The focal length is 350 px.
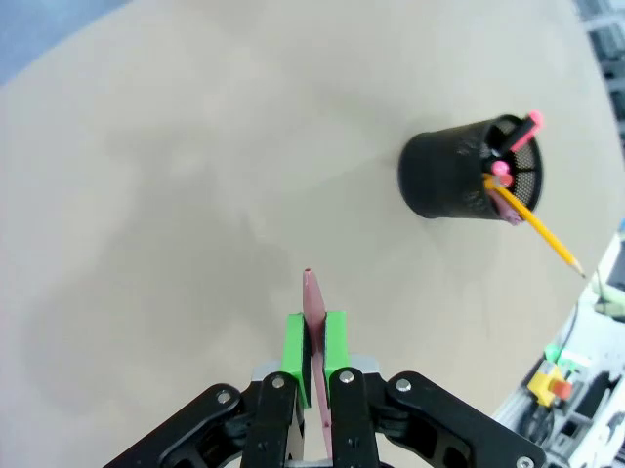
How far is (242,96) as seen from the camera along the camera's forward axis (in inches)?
9.85

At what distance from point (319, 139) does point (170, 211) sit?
12.9 centimetres

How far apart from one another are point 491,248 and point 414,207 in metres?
0.126

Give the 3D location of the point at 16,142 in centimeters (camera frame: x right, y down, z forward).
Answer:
(-22.2, -7.2, 18.7)

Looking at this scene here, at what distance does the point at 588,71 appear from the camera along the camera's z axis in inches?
17.49

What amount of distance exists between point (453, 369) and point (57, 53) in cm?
48.5

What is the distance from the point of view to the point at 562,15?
0.411 m

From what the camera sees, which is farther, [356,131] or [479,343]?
[479,343]

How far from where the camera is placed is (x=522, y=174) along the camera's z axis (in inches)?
10.26

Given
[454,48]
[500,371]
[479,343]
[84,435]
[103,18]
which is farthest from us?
[500,371]

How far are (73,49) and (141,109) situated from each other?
0.081 metres

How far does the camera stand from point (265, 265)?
27.1 centimetres

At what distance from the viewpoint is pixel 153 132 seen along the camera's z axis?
22.9 centimetres

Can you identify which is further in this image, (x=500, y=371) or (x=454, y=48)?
(x=500, y=371)

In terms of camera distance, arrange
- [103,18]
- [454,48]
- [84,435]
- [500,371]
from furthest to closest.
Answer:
[500,371] > [454,48] > [84,435] > [103,18]

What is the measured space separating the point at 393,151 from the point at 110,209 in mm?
236

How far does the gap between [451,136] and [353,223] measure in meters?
0.108

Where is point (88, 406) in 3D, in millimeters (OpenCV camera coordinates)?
(-184, 134, 222)

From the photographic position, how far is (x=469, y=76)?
0.332m

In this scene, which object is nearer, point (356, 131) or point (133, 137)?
point (133, 137)

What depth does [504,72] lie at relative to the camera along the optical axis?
353 mm

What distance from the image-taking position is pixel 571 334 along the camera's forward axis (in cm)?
64.4

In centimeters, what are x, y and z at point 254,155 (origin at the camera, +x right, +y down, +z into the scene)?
(-4.6, -6.4, 25.9)
